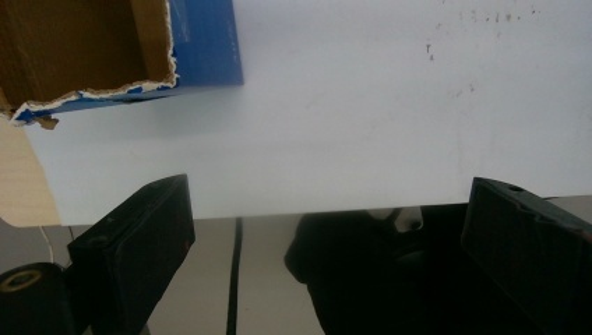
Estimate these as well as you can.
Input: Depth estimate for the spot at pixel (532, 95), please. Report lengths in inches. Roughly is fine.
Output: 12 in
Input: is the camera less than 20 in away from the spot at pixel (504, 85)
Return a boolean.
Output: True
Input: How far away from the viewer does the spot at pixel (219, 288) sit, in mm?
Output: 1063 mm
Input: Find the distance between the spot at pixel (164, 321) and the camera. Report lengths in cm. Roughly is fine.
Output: 113 cm
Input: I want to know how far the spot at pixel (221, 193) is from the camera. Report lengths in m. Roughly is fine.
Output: 0.33 m
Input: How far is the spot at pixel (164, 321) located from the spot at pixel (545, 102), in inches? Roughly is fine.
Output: 51 in
